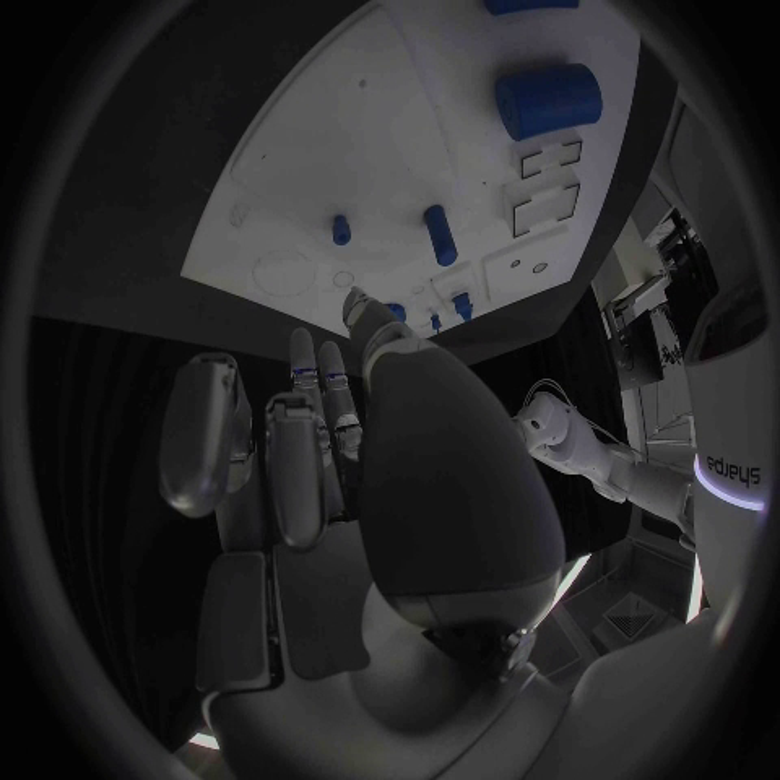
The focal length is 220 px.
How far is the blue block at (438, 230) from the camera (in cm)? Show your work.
True size ≈ 4.0 cm
Opposite edges: (431, 206), (450, 265)
Size in pixels = √((450 - 431)² + (265 - 206)²) = 62 px
Depth = focal length · true size / size in pixels = 220 · 4.0 / 62 = 14.2 cm
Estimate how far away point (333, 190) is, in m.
0.114
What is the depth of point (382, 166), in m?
0.106
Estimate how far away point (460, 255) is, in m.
0.208
